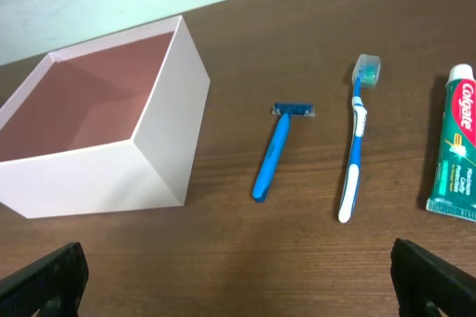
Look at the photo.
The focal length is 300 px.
Q1. What is the lateral distance, with direction, from the gripper tips to the toothpaste tube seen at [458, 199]?
A1. Seen from the wrist camera, the toothpaste tube is offset from the fingertips by 15.3 cm right.

Q2. Tell me how much farther the gripper must advance to line up with the toothpaste tube.
A2. The remaining forward travel before the fingers are even with the toothpaste tube is 9.8 cm.

